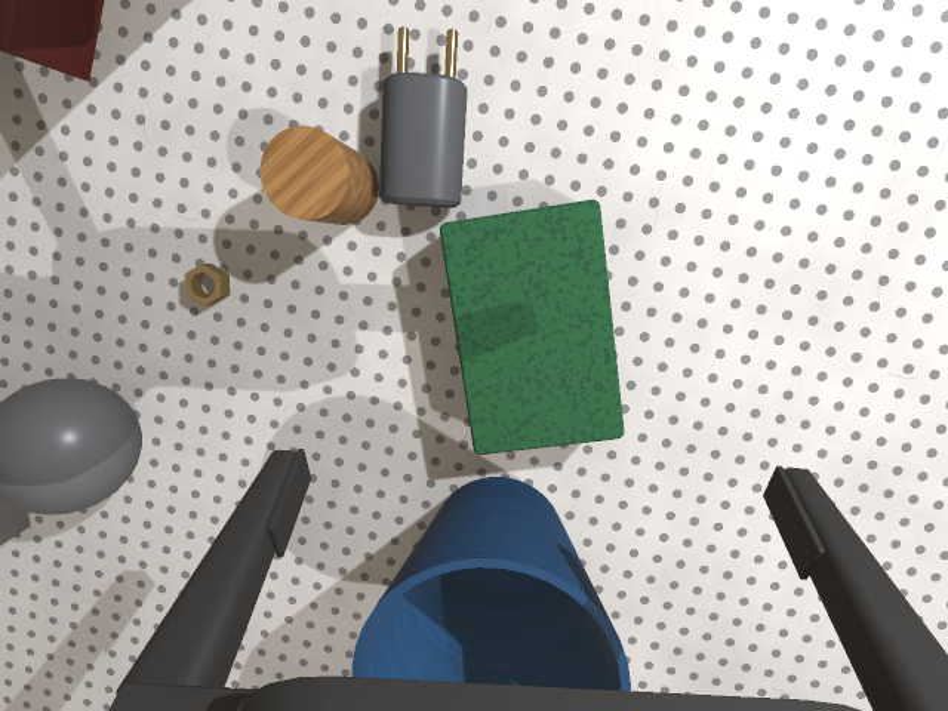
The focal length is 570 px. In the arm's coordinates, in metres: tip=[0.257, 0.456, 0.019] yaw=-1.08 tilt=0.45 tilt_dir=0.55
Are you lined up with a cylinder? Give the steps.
Cylinder: pixel (317, 177)
Spot straight below the gripper: (527, 383)
Offset right in the picture: about -0.077 m
Offset up in the picture: about 0.074 m
Picture right, in the arm's axes = (cos(yaw), sin(yaw)) = (cos(-1.08), sin(-1.08)) = (0.471, -0.882)
Picture up, in the arm's axes = (-sin(yaw), cos(yaw)) = (0.882, 0.471)
Move = offset right * picture right + offset up * picture up = -0.077 * (0.471, -0.882) + 0.074 * (0.882, 0.471) = (0.029, 0.103) m
Goal = tip + move = (0.257, 0.456) + (0.029, 0.103) = (0.286, 0.559) m
Length of the move = sqrt(0.029^2 + 0.103^2) = 0.107 m
Lined up (within 0.02 m)? 0.107 >= 0.02, so no
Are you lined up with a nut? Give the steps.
Nut: pixel (197, 289)
Spot straight below the gripper: (527, 383)
Offset right in the picture: about -0.147 m
Offset up in the picture: about 0.030 m
Picture right, in the arm's axes = (cos(yaw), sin(yaw)) = (cos(-1.08), sin(-1.08)) = (0.471, -0.882)
Picture up, in the arm's axes = (-sin(yaw), cos(yaw)) = (0.882, 0.471)
Move = offset right * picture right + offset up * picture up = -0.147 * (0.471, -0.882) + 0.030 * (0.882, 0.471) = (-0.043, 0.144) m
Goal = tip + move = (0.257, 0.456) + (-0.043, 0.144) = (0.214, 0.600) m
Length of the move = sqrt((-0.043)^2 + 0.144^2) = 0.150 m
Lined up (within 0.02 m)? 0.150 >= 0.02, so no
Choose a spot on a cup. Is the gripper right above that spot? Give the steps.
Cup: pixel (493, 605)
Spot straight below the gripper: (527, 383)
Offset right in the picture: about -0.010 m
Offset up in the picture: about -0.112 m
Picture right, in the arm's axes = (cos(yaw), sin(yaw)) = (cos(-1.08), sin(-1.08)) = (0.471, -0.882)
Picture up, in the arm's axes = (-sin(yaw), cos(yaw)) = (0.882, 0.471)
Move = offset right * picture right + offset up * picture up = -0.010 * (0.471, -0.882) + (-0.112) * (0.882, 0.471) = (-0.103, -0.044) m
Goal = tip + move = (0.257, 0.456) + (-0.103, -0.044) = (0.154, 0.412) m
Length of the move = sqrt((-0.103)^2 + (-0.044)^2) = 0.112 m
Lined up (within 0.02 m)? 0.112 >= 0.02, so no
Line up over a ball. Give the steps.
Ball: pixel (65, 446)
Spot straight below the gripper: (527, 383)
Offset right in the picture: about -0.179 m
Offset up in the picture: about -0.029 m
Picture right, in the arm's axes = (cos(yaw), sin(yaw)) = (cos(-1.08), sin(-1.08)) = (0.471, -0.882)
Picture up, in the arm's axes = (-sin(yaw), cos(yaw)) = (0.882, 0.471)
Move = offset right * picture right + offset up * picture up = -0.179 * (0.471, -0.882) + (-0.029) * (0.882, 0.471) = (-0.110, 0.144) m
Goal = tip + move = (0.257, 0.456) + (-0.110, 0.144) = (0.147, 0.600) m
Length of the move = sqrt((-0.110)^2 + 0.144^2) = 0.181 m
Lined up before moving (within 0.02 m)? 0.181 >= 0.02, so no
